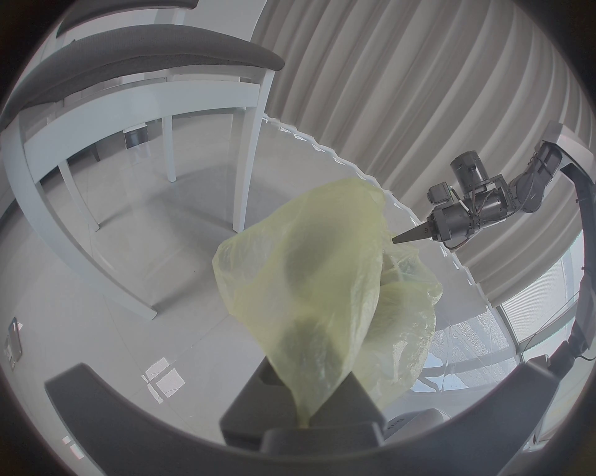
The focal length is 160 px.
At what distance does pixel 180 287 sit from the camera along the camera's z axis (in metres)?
0.332

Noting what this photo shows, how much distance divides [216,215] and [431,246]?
1299 millimetres

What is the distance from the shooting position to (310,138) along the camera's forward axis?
1.304 metres

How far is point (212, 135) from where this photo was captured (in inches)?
33.66

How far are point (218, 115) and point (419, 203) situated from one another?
1.852m

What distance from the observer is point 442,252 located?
97.1cm

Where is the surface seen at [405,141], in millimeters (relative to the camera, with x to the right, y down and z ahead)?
(754, -682, 885)

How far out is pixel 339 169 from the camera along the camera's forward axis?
3.608 feet

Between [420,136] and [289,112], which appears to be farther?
[289,112]

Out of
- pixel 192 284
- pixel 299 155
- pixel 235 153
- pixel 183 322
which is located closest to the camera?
pixel 183 322

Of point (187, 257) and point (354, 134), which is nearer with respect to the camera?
point (187, 257)

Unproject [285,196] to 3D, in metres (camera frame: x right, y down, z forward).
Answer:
(-0.051, -0.183, 0.683)

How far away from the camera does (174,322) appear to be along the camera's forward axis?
28.0 centimetres

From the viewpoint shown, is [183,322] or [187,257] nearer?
[183,322]

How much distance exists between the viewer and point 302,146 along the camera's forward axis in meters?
1.157

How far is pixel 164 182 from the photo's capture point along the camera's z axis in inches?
19.85

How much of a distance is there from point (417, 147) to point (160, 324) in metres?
1.510

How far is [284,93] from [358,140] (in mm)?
840

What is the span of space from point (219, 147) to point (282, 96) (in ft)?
3.160

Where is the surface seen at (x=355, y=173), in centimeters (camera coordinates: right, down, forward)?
(47.0, -52.6, 119.9)

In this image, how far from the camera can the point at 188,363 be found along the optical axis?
0.241 metres

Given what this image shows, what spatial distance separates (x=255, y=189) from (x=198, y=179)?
0.244 m

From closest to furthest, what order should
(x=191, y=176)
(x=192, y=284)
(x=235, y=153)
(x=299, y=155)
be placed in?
(x=192, y=284) < (x=191, y=176) < (x=235, y=153) < (x=299, y=155)
